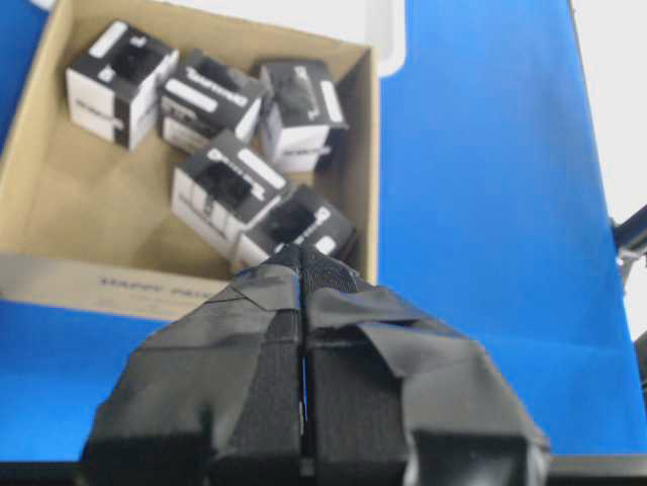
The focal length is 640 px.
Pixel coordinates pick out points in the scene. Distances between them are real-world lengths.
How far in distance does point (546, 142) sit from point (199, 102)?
0.291m

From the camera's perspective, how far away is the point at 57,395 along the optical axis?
0.340 m

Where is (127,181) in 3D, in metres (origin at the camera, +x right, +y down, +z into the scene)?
(-0.119, -0.037, 0.413)

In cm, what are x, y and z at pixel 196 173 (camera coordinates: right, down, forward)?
(-6.7, -3.7, 36.9)

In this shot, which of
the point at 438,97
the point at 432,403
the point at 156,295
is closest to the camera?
the point at 432,403

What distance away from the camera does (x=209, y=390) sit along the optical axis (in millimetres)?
83

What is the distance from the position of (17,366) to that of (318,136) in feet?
0.730

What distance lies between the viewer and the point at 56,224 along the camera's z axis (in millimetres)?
387

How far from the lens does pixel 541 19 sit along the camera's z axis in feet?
1.991

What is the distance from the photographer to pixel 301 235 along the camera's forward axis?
0.365 meters

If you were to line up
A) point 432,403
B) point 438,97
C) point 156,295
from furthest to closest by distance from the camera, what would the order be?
point 438,97 > point 156,295 > point 432,403

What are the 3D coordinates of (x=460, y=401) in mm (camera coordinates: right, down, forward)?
(18, 20, 79)

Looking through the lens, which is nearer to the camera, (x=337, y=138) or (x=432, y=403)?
(x=432, y=403)

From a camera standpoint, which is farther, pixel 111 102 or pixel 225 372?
pixel 111 102

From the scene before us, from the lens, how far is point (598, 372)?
16.94 inches

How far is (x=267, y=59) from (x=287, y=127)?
0.077 metres

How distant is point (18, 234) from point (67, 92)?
119mm

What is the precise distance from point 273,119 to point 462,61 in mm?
218

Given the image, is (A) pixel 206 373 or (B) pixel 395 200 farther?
(B) pixel 395 200

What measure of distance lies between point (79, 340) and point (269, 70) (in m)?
0.208

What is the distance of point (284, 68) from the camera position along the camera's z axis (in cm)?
43.0

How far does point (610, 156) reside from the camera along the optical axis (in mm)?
543

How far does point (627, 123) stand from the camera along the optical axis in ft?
1.880
